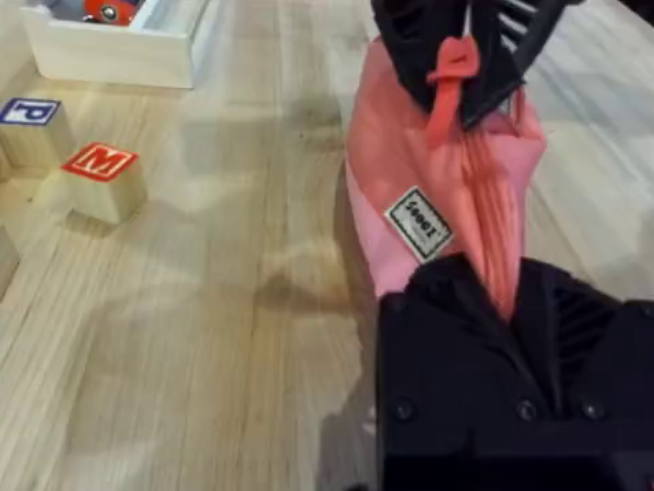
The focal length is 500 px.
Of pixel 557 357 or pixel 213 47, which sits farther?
pixel 213 47

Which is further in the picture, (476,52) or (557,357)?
(476,52)

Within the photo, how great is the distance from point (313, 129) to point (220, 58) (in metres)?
0.14

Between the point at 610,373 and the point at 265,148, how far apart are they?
0.934 ft

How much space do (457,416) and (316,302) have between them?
0.15m

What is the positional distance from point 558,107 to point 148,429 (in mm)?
449

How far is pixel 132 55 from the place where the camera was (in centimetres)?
39.0

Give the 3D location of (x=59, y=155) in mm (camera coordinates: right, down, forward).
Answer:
(-164, -55, 323)

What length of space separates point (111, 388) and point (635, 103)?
1.765ft

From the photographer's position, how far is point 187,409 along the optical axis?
0.21 meters

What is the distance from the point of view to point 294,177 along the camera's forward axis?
343mm

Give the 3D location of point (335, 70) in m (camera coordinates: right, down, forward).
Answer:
(0.008, -0.166, 0.477)

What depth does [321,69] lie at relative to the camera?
477 mm

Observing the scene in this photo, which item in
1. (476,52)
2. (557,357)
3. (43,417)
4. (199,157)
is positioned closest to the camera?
(557,357)

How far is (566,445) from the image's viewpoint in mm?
98

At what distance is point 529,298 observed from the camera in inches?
6.48

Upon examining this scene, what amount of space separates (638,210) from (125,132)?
0.38m

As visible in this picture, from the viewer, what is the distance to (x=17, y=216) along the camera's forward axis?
0.959 ft

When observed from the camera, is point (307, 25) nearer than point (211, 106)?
No

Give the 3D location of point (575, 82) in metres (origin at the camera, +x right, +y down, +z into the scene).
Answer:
(0.267, -0.175, 0.520)

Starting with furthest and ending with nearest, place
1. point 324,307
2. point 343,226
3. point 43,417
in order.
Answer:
point 343,226, point 324,307, point 43,417

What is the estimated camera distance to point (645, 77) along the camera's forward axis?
0.56 metres

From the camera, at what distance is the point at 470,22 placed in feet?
0.62
